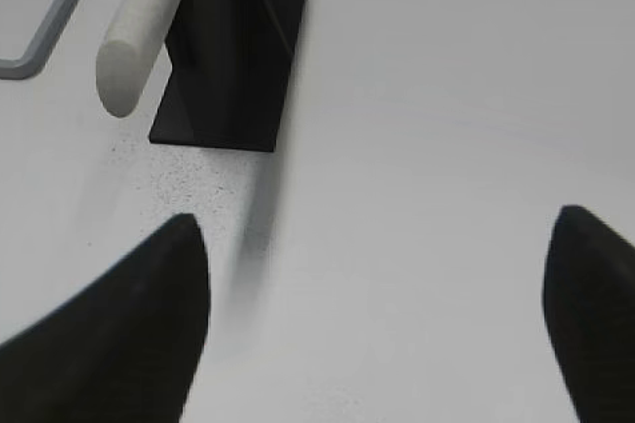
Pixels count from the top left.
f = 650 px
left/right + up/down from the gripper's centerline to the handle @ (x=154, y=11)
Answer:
left by 9.4 cm, up by 0.2 cm
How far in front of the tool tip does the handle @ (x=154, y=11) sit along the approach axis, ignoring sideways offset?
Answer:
17.8 cm
